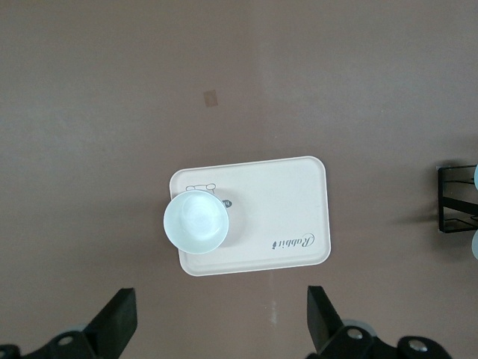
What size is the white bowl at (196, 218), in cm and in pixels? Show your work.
Physical size ~ 11.7 cm
Opposite edges: (163, 222), (228, 222)
Apparent size = 228 - 163 = 65 px
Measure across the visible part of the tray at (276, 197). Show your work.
Physical size ~ 22.0 cm
Opposite edges: (245, 163), (257, 270)
Apparent size = sqrt((257 - 245)**2 + (270 - 163)**2) = 108 px
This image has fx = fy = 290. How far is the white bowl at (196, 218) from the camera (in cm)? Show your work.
Distance from the camera = focal length * physical size / apparent size = 290 * 11.7 / 65 = 52.2 cm
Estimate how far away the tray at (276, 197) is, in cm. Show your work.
Distance from the camera = focal length * physical size / apparent size = 290 * 22.0 / 108 = 59.1 cm
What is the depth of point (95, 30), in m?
0.541
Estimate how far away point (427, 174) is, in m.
0.568
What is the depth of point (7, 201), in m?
0.585
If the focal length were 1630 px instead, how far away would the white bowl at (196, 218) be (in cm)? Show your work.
Distance from the camera = focal length * physical size / apparent size = 1630 * 11.7 / 65 = 293.4 cm
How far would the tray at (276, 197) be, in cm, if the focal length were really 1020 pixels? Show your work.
Distance from the camera = focal length * physical size / apparent size = 1020 * 22.0 / 108 = 207.8 cm
